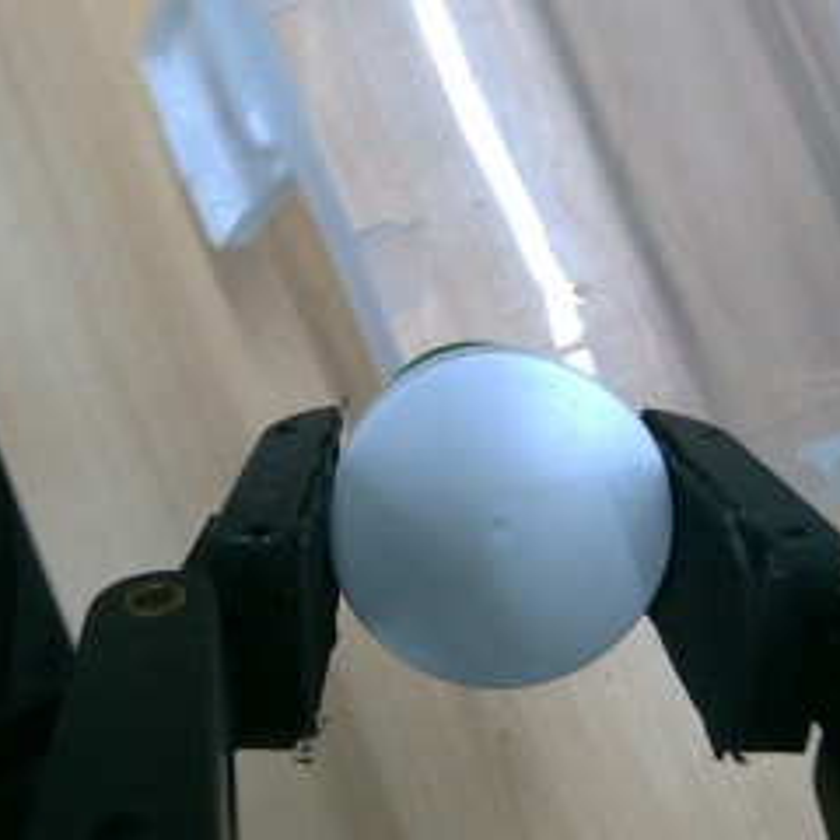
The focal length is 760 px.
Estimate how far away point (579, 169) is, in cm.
27.6
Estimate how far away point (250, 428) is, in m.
0.278
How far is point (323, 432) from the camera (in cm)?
9.9
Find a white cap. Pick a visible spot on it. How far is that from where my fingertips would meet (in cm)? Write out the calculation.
Where the fingertips would meet: at (482, 463), depth ≈ 11.2 cm
White cap: at (502, 484), depth ≈ 8.4 cm
Forward = object depth − fingertip depth = 8.4 − 11.2 = -2.8 cm
Right of the fingertips ≈ 0.0 cm
Down from the fingertips ≈ 0.1 cm
Straight-line distance = √(forward² + right² + down²) = √((-2.8)² + 0.0² + 0.1²) = 2.8 cm
